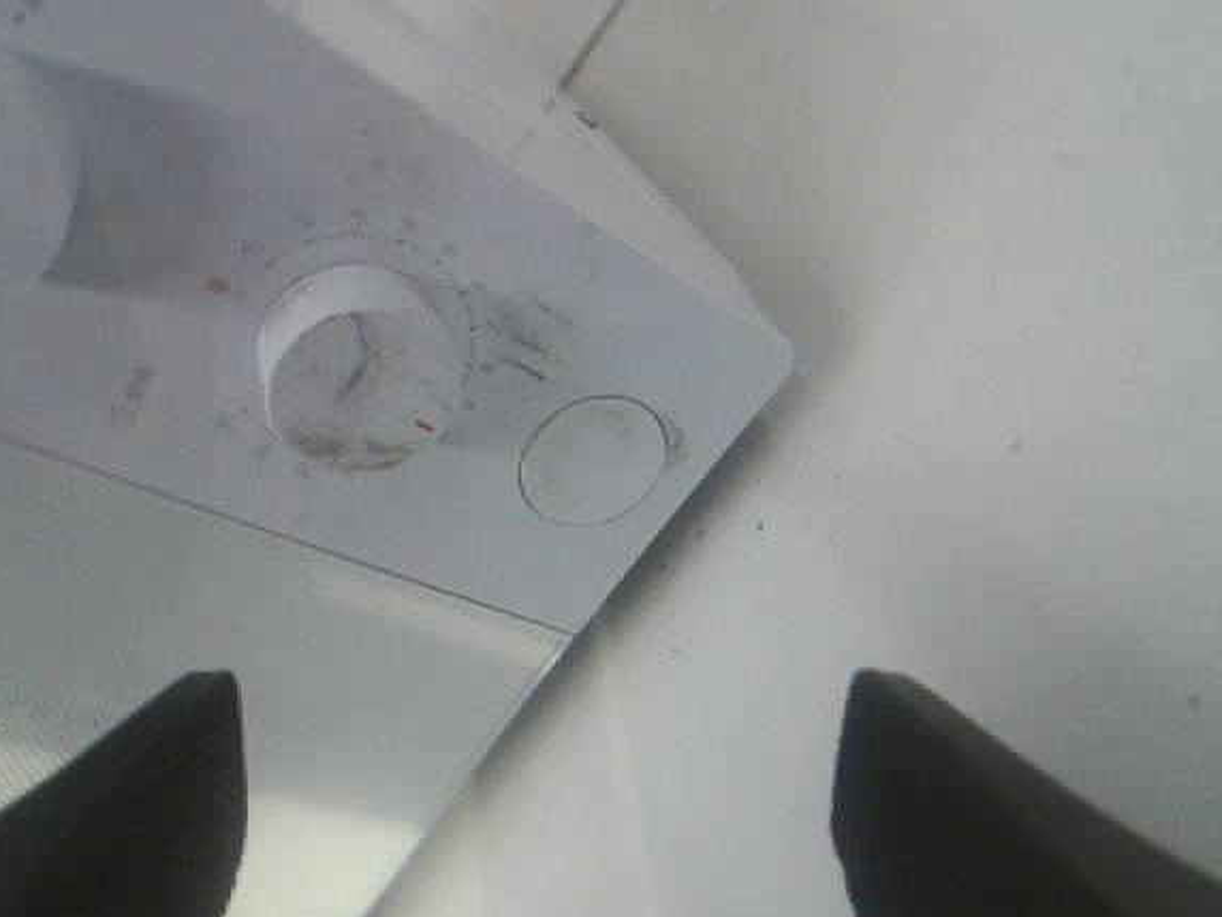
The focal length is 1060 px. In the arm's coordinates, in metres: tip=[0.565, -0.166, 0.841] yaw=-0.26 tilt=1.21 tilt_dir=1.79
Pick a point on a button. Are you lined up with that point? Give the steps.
Button: pixel (594, 460)
Spot straight below the gripper: (1035, 902)
Gap right in the picture ≈ -0.053 m
Gap up in the picture ≈ 0.099 m
Picture right, in the arm's axes = (cos(yaw), sin(yaw)) = (cos(-0.26), sin(-0.26)) = (0.966, -0.257)
Picture up, in the arm's axes = (-sin(yaw), cos(yaw)) = (0.257, 0.966)
Move = gap right * picture right + gap up * picture up = -0.053 * (0.966, -0.257) + 0.099 * (0.257, 0.966) = (-0.026, 0.109) m
Goal = tip + move = (0.565, -0.166) + (-0.026, 0.109) = (0.539, -0.057) m
Length of the move = sqrt((-0.026)^2 + 0.109^2) = 0.112 m
Lined up (within 0.02 m)? 0.112 >= 0.02, so no
